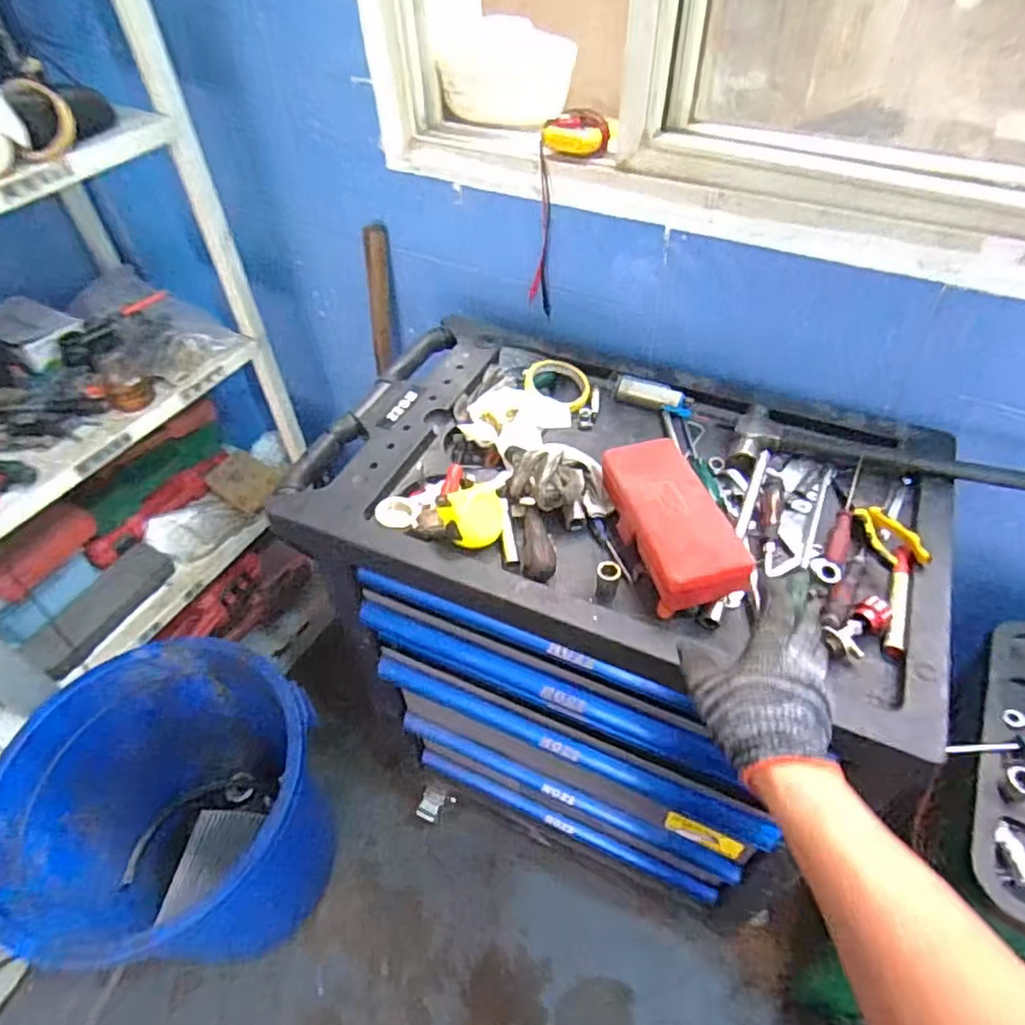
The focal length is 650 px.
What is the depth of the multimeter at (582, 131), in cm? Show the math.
Opposite edges: (540, 134), (614, 134)
Actual size ≈ 10.1 cm
Apparent size = 614 - 540 = 74 px
Depth = focal length * actual size / apparent size = 650 * 10.1 / 74 = 88.7 cm
